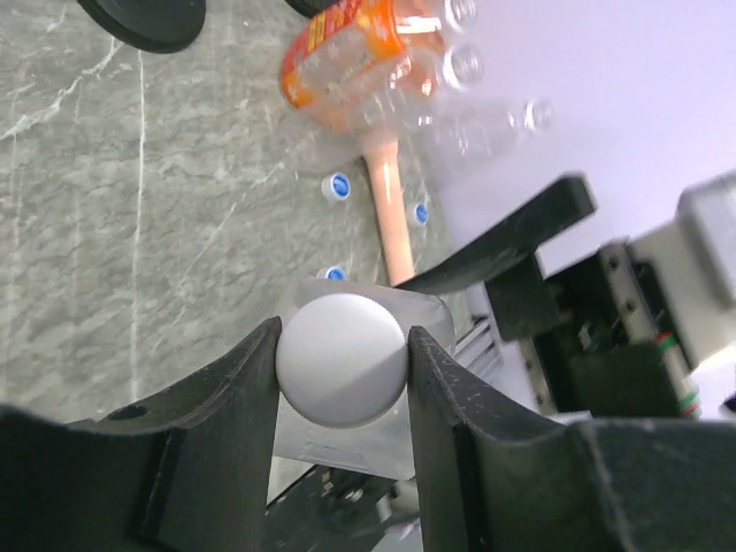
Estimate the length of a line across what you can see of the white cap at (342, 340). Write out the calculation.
Actual span ≈ 3.8 cm
Edges: (342, 293), (342, 427)
Apparent span = 427 - 293 = 134 px
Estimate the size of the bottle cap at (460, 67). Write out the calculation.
Actual span ≈ 3.2 cm
Edges: (442, 72), (482, 62)
Apparent span = √((482 - 442)² + (72 - 62)²) = 41 px
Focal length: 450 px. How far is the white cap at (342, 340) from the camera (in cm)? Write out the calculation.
Depth = focal length · actual span / apparent span = 450 · 3.8 / 134 = 12.8 cm
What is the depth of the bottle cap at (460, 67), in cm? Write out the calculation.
Depth = focal length · actual span / apparent span = 450 · 3.2 / 41 = 35.1 cm
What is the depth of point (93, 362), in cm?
31.3
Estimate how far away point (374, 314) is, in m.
0.131
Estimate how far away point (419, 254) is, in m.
0.614
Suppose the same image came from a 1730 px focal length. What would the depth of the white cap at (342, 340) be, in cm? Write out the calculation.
Depth = focal length · actual span / apparent span = 1730 · 3.8 / 134 = 49.1 cm
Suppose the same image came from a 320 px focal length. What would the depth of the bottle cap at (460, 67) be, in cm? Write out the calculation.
Depth = focal length · actual span / apparent span = 320 · 3.2 / 41 = 25.0 cm
